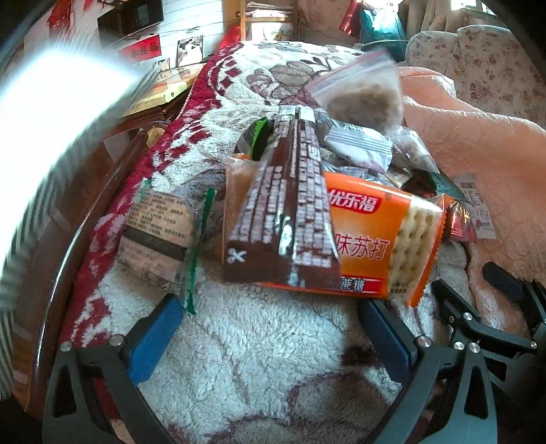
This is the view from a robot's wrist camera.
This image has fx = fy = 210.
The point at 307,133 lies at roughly 9 cm from the camera.
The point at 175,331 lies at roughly 9 cm from the camera.
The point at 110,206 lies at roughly 16 cm from the camera.
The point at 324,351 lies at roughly 9 cm from the camera.
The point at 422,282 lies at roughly 9 cm from the camera.
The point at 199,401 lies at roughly 7 cm from the camera.
